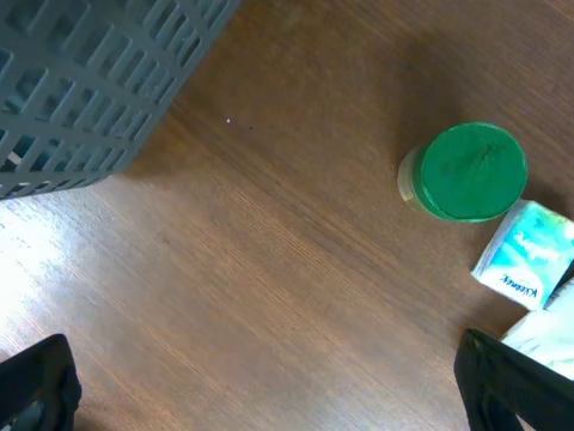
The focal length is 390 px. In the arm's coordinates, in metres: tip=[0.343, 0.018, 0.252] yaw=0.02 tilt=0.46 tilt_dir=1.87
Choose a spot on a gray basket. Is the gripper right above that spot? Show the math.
Gray basket: pixel (29, 109)
Where the gripper would land: (306, 248)
Error right in the picture: about -0.128 m
Error up in the picture: about 0.083 m
Picture right, in the arm's axes = (cos(yaw), sin(yaw)) = (cos(0.02), sin(0.02)) = (1.000, 0.020)
Picture up, in the arm's axes = (-sin(yaw), cos(yaw)) = (-0.020, 1.000)
Move = error right * picture right + error up * picture up = -0.128 * (1.000, 0.020) + 0.083 * (-0.020, 1.000) = (-0.130, 0.080) m
New position = tip + move = (0.343, 0.018) + (-0.130, 0.080) = (0.213, 0.098) m
Distance to move = sqrt((-0.130)^2 + 0.080^2) = 0.153 m
Lined up (within 0.02 m)? 0.153 >= 0.02, so no
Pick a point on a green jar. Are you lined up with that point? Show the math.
Green jar: pixel (470, 174)
Where the gripper would land: (306, 248)
Error right in the picture: about 0.109 m
Error up in the picture: about 0.059 m
Picture right, in the arm's axes = (cos(yaw), sin(yaw)) = (cos(0.02), sin(0.02)) = (1.000, 0.020)
Picture up, in the arm's axes = (-sin(yaw), cos(yaw)) = (-0.020, 1.000)
Move = error right * picture right + error up * picture up = 0.109 * (1.000, 0.020) + 0.059 * (-0.020, 1.000) = (0.108, 0.061) m
New position = tip + move = (0.343, 0.018) + (0.108, 0.061) = (0.451, 0.079) m
Distance to move = sqrt(0.108^2 + 0.061^2) = 0.124 m
Lined up (within 0.02 m)? 0.124 >= 0.02, so no
